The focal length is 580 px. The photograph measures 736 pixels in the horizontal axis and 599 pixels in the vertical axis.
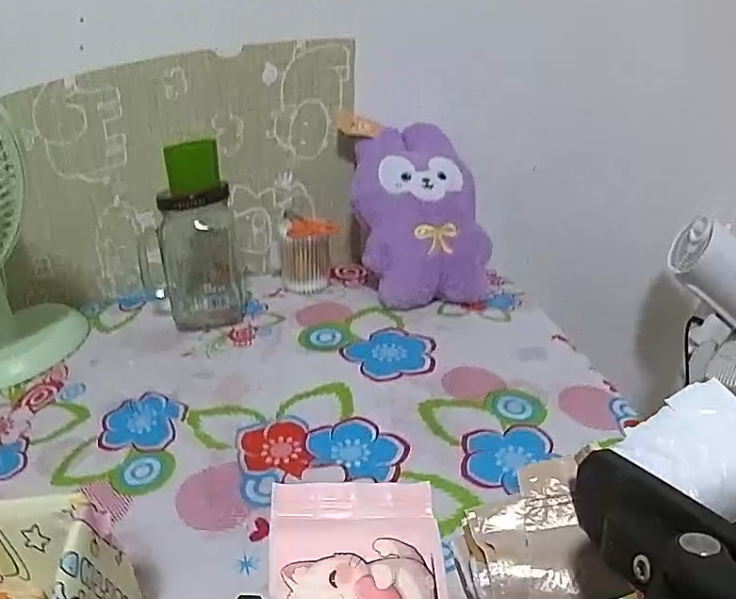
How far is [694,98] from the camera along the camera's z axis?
0.730 m

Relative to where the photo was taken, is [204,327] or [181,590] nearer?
[181,590]

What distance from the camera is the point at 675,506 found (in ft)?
0.285

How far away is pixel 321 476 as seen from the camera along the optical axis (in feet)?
1.202

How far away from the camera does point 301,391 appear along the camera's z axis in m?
0.465

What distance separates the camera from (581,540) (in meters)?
0.123

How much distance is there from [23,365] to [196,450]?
0.852 ft

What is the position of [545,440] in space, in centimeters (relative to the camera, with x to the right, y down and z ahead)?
(12.9, 9.7, 39.8)

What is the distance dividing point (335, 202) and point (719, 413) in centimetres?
61.3

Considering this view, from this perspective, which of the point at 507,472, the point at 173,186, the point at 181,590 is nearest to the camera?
the point at 181,590

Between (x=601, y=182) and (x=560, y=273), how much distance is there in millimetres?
147

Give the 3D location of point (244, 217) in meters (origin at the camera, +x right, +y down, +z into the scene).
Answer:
(-0.146, -0.103, 0.690)

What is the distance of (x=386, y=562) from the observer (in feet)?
0.382

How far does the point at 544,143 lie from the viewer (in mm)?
725

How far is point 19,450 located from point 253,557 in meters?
0.249

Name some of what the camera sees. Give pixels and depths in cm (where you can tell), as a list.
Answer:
- small toothpick jar (304, 254): 63.5 cm
- glass jar (200, 269)
- roll (699, 456): 11.6 cm
- purple plush bunny (421, 221): 59.8 cm

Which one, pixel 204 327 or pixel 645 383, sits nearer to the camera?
pixel 204 327

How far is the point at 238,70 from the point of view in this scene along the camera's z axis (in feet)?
2.041
